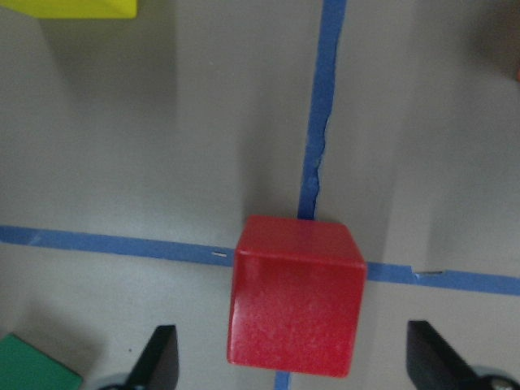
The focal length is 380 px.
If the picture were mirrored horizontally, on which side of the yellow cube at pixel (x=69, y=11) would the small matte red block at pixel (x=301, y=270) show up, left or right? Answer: left
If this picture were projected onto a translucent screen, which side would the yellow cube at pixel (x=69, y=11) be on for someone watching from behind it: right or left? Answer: right
